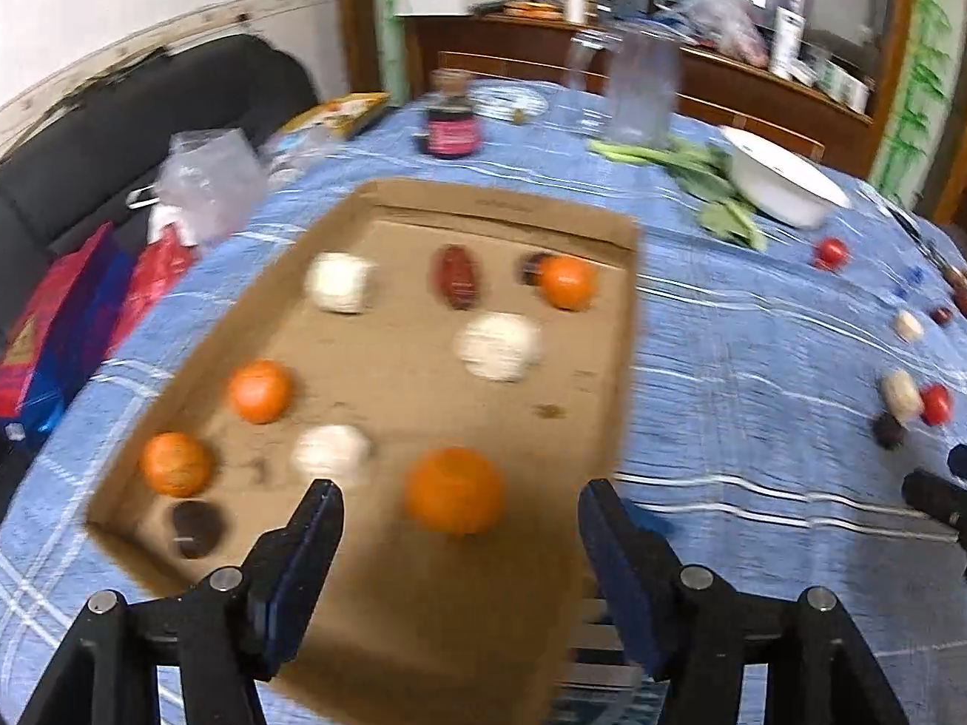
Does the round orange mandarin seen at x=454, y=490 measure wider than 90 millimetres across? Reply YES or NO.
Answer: NO.
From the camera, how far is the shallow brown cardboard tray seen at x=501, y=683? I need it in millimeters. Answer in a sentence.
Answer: I'd estimate 139 millimetres.
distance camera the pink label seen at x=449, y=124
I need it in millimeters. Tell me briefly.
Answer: 394 millimetres.
